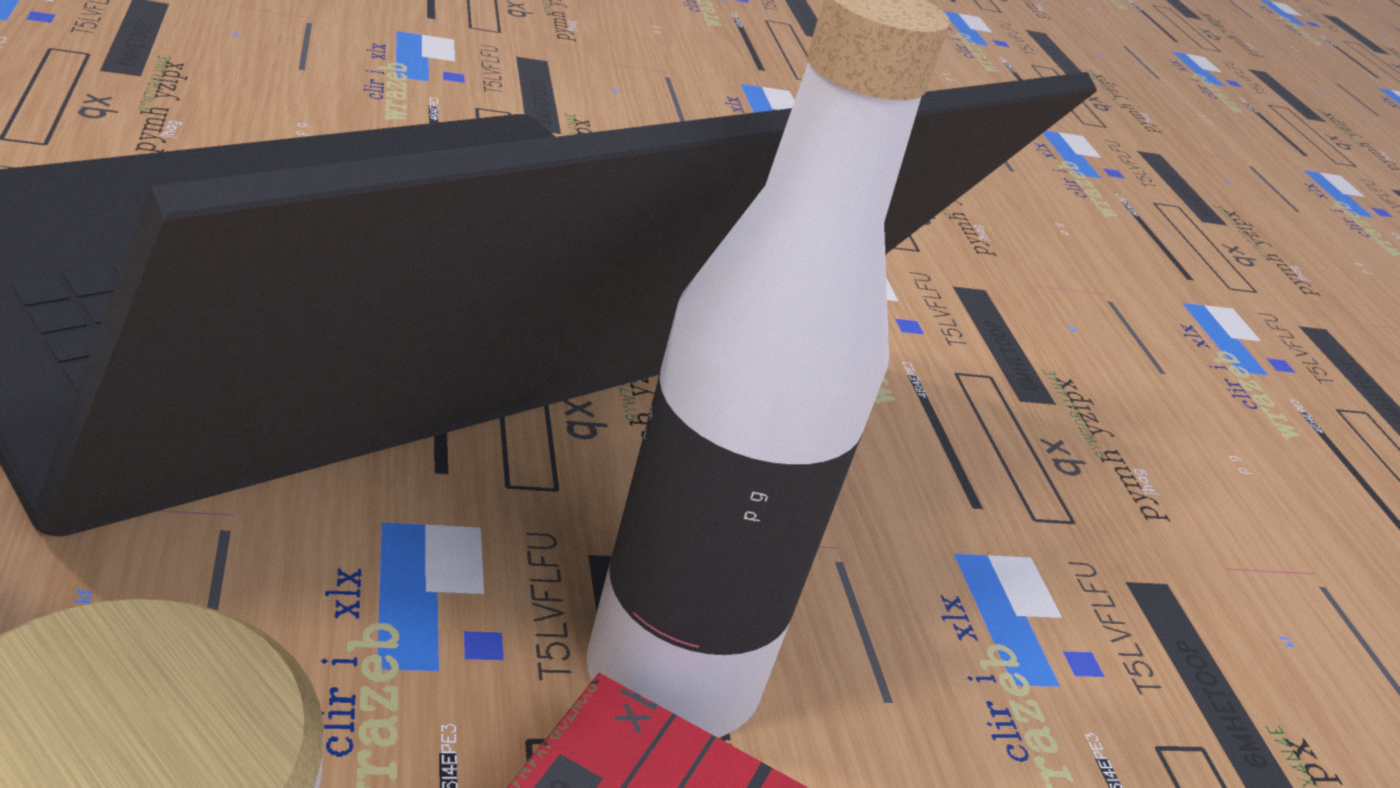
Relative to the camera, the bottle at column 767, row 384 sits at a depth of 0.337 metres.
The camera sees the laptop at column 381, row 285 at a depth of 0.344 metres.
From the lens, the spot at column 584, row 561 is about 0.472 metres away.
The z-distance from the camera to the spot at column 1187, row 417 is 0.653 metres.
